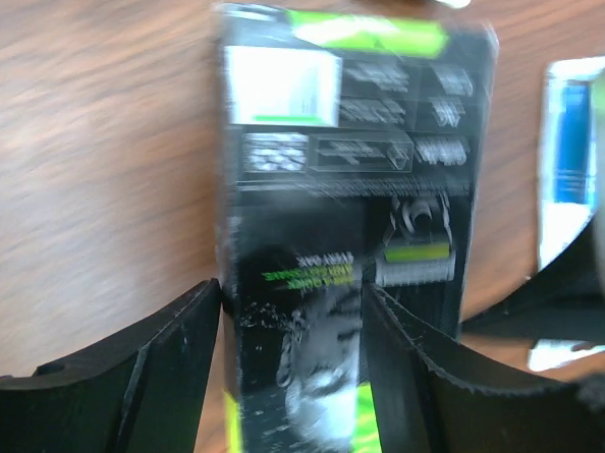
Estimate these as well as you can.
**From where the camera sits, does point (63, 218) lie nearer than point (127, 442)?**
no

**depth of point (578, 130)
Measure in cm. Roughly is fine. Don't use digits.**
twenty-two centimetres

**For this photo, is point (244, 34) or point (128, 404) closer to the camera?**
point (128, 404)

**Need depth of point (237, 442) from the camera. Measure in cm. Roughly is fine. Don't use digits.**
sixteen centimetres

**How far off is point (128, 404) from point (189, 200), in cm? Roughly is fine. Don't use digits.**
twelve centimetres

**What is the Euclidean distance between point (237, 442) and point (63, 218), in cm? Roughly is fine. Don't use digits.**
twelve centimetres

